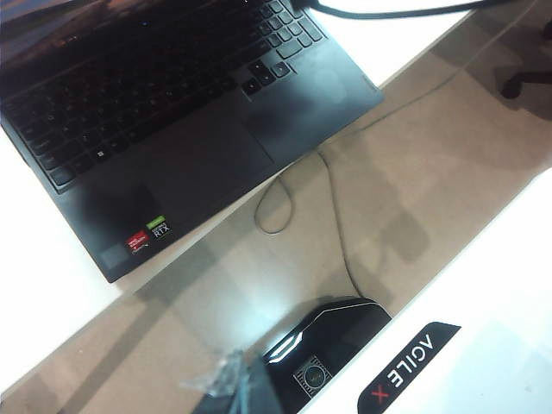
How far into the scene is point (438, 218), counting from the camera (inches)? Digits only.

51.6

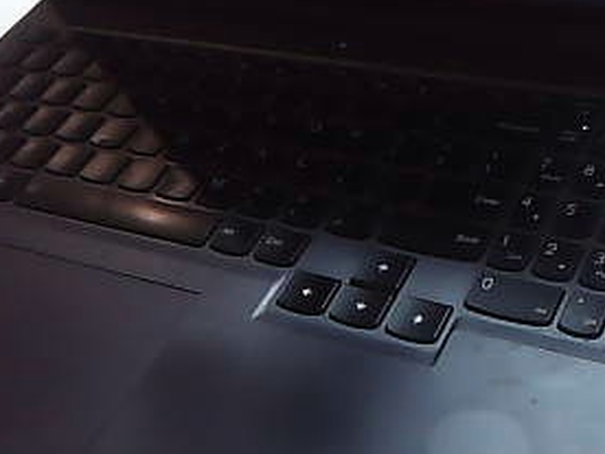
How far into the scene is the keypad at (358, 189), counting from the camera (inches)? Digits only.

14.2

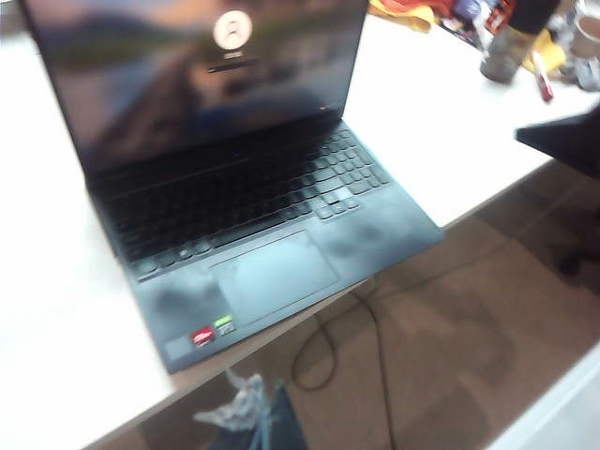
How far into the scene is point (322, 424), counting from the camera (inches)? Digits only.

44.2

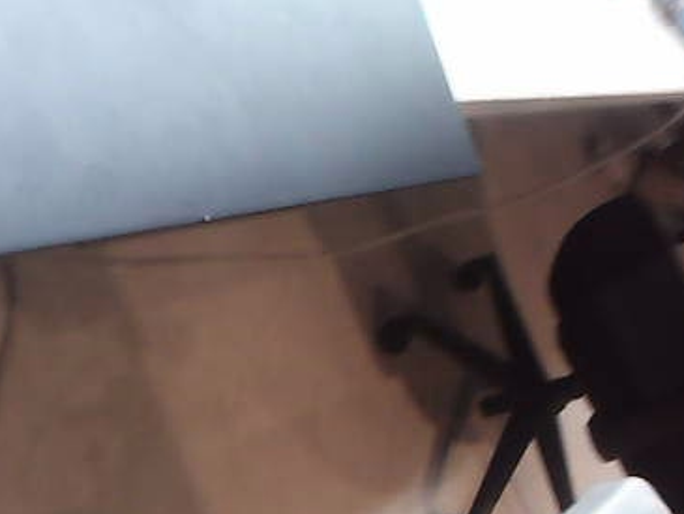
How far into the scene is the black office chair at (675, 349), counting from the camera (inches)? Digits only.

57.6

